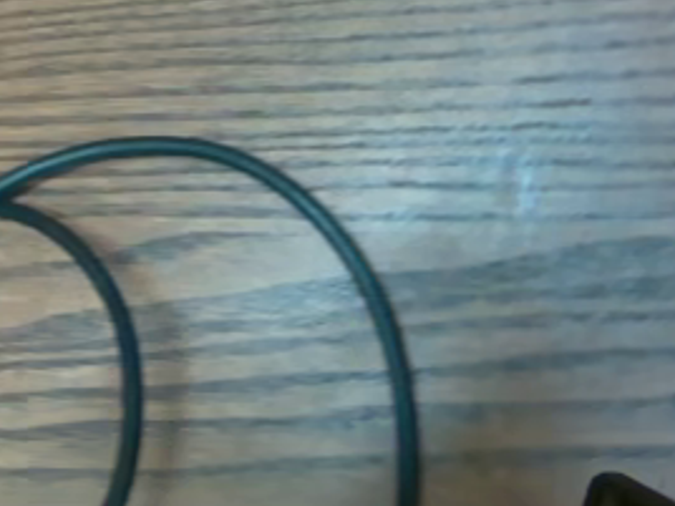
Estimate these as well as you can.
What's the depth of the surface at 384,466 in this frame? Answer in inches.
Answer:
The camera is 6.3 in from the surface at 384,466.
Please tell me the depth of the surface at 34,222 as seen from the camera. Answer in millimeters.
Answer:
173 mm, roughly.
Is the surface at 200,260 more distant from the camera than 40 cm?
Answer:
no
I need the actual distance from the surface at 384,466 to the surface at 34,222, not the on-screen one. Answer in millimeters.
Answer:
Around 90 mm.
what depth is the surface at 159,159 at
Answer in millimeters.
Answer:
172 mm.
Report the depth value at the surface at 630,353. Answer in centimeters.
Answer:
It's about 15.8 cm away.
